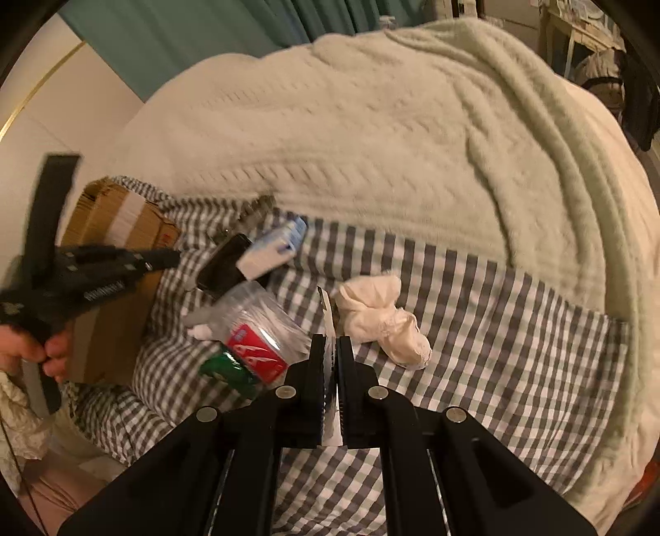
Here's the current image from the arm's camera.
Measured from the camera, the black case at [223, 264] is 23.2 cm away.
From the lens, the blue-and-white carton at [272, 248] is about 19.1 cm away.
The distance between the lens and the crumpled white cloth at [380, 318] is 18.6 cm.
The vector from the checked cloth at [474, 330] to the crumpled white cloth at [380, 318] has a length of 8.6 cm.
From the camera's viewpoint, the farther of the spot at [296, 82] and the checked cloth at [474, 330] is the spot at [296, 82].
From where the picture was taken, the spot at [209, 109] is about 36.9 cm away.
